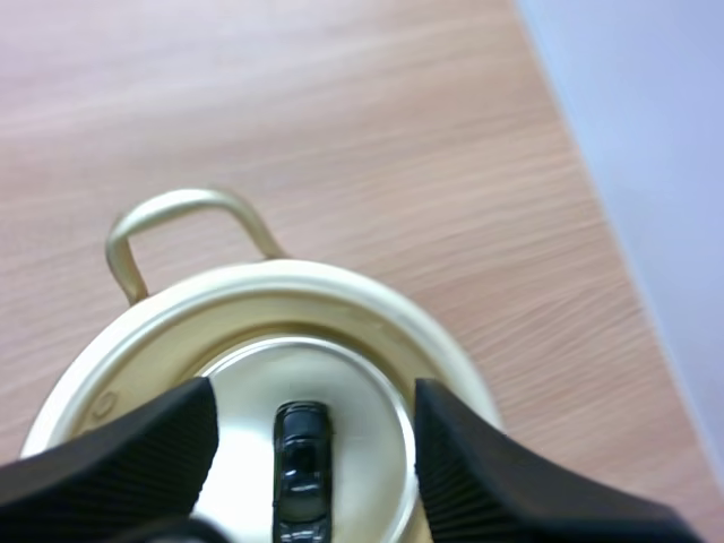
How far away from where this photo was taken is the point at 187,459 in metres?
0.106

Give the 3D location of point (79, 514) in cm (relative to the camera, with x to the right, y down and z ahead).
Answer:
(-4.5, 3.8, 6.9)

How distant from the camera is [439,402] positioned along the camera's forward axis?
10.3cm

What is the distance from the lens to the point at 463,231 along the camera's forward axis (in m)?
0.243

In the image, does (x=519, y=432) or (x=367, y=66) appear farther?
(x=367, y=66)

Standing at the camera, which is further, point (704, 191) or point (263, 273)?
point (704, 191)

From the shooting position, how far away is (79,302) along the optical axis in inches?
8.71

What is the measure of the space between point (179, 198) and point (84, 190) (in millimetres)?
51

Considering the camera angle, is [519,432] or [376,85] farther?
[376,85]

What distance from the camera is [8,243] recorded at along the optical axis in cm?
22.5

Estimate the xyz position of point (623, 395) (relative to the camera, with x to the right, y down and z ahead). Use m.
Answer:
(0.138, 0.064, 0.231)

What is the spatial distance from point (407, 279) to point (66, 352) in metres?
0.176

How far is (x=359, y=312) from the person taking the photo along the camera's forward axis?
0.164m

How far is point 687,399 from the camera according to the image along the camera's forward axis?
9.11 inches

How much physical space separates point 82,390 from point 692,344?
271 millimetres

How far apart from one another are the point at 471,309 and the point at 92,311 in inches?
7.71

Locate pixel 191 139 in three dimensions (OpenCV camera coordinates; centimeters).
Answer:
(-9.7, -7.7, 24.5)

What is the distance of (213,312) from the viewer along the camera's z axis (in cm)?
16.6

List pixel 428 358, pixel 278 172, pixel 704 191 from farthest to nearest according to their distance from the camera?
1. pixel 278 172
2. pixel 704 191
3. pixel 428 358

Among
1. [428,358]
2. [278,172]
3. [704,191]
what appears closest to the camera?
[428,358]

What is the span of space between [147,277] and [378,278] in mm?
120

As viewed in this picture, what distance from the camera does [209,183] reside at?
240 mm

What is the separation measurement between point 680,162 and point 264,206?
203mm
